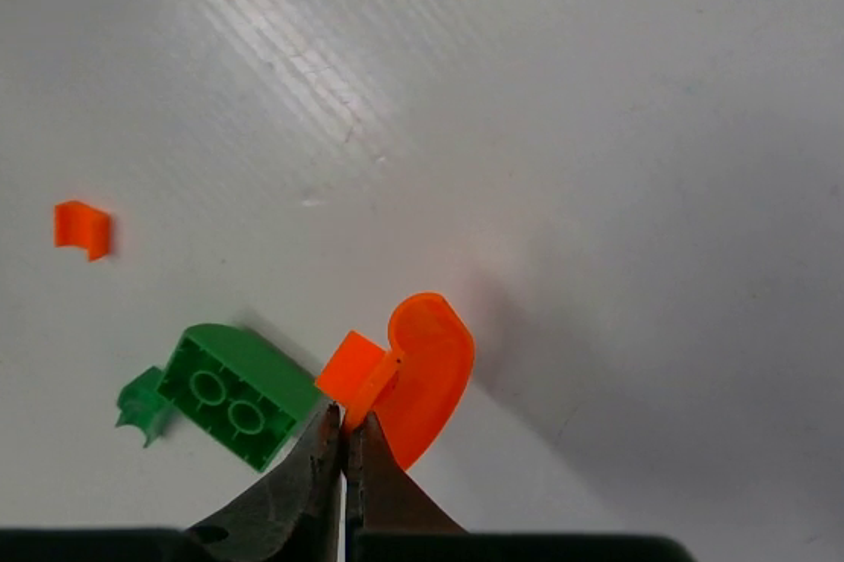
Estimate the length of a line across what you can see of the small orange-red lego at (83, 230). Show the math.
Actual size ≈ 1.9 cm
Endpoints: (55, 230), (110, 230)
Size in the image = 110 − 55 = 55 px
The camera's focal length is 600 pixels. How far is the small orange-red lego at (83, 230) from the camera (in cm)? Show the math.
Depth = focal length × actual size ÷ size in the image = 600 × 1.9 ÷ 55 = 20.7 cm
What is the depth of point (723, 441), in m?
0.17
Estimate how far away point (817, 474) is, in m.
0.17
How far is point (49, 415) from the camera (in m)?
0.27
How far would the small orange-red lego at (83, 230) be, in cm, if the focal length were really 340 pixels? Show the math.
Depth = focal length × actual size ÷ size in the image = 340 × 1.9 ÷ 55 = 11.7 cm
